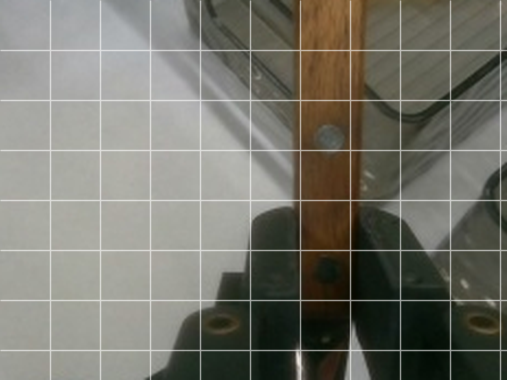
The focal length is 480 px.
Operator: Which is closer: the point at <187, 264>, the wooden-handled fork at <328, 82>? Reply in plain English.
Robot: The nearer one is the wooden-handled fork at <328, 82>.
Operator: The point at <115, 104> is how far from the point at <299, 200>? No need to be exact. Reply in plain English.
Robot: That's roughly 8 in.
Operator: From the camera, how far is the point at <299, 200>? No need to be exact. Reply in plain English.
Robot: About 3 in from the camera.
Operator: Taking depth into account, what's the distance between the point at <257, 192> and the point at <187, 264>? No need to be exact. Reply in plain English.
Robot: Around 2 in.
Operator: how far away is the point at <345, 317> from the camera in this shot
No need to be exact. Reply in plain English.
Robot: Around 3 in.
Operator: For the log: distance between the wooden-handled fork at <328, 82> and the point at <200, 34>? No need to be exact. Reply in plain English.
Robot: It comes to 8 in.
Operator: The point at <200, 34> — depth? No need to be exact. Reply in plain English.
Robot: It's 10 in away.
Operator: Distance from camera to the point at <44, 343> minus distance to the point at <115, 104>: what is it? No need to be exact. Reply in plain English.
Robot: My estimate is -2 in.
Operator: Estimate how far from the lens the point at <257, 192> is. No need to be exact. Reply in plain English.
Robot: I'd say 9 in.
